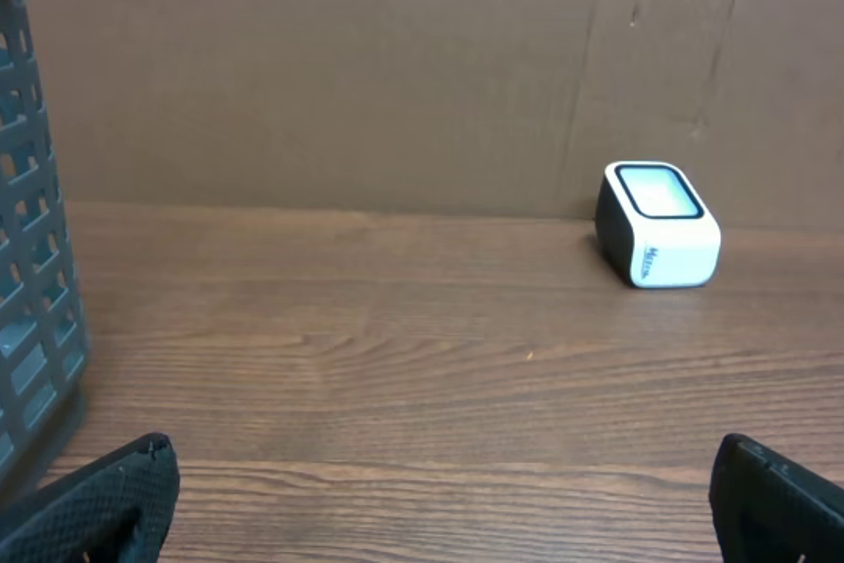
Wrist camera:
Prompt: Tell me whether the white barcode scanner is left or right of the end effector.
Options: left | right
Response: right

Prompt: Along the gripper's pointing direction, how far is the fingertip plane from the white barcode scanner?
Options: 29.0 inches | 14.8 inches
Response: 14.8 inches

